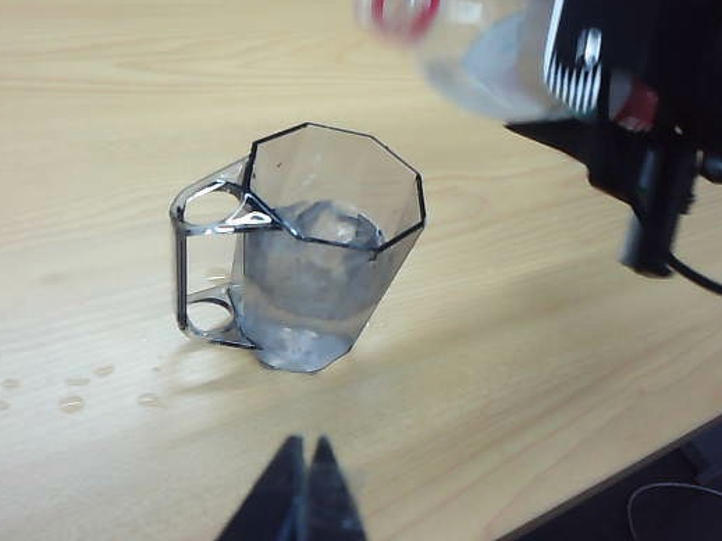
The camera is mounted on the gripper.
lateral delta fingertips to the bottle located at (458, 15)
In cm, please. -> 4.4cm to the right.
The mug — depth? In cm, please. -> Approximately 32.7cm.
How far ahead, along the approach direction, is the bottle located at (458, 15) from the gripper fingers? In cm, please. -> About 20.4cm, forward only.
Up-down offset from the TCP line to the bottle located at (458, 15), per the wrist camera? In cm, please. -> The bottle located at (458, 15) is 2.2cm up.
